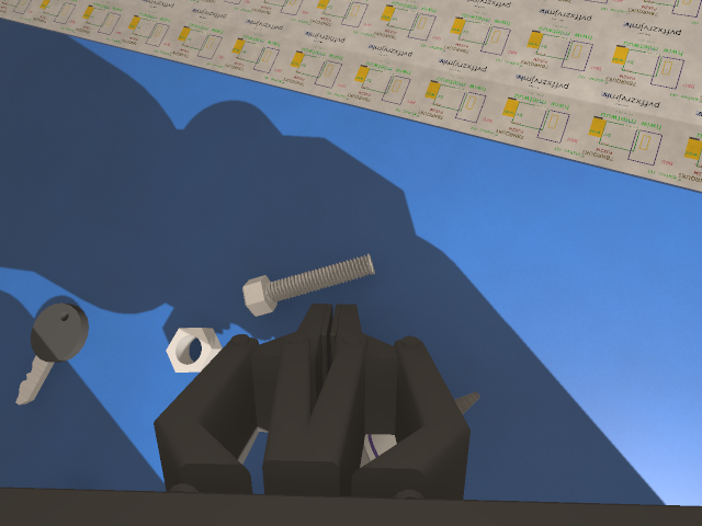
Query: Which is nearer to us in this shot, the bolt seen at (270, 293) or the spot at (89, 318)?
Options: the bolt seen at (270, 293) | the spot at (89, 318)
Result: the bolt seen at (270, 293)
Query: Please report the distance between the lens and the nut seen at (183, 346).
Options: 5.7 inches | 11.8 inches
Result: 5.7 inches
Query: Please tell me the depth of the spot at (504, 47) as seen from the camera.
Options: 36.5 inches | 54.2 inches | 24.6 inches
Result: 36.5 inches
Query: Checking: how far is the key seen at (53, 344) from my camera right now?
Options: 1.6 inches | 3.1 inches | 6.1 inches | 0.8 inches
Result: 6.1 inches
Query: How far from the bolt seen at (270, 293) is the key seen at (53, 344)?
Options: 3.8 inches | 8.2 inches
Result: 3.8 inches
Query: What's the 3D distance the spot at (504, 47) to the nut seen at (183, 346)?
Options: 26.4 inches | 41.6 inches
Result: 41.6 inches
